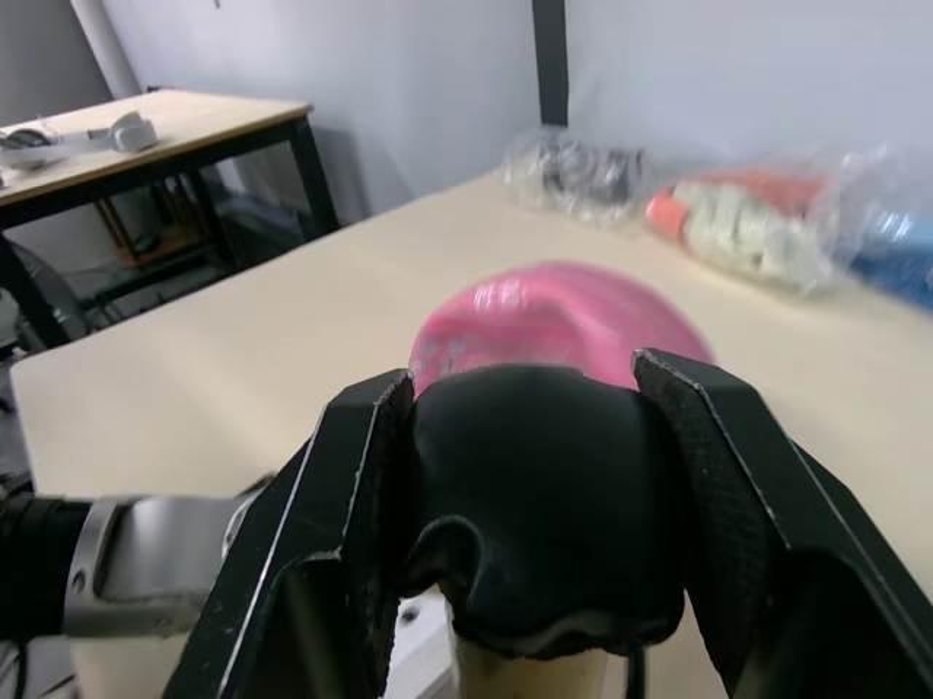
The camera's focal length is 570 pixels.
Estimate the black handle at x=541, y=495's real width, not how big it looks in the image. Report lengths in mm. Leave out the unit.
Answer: 35
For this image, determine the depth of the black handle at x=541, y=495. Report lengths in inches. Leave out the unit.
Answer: 2.6
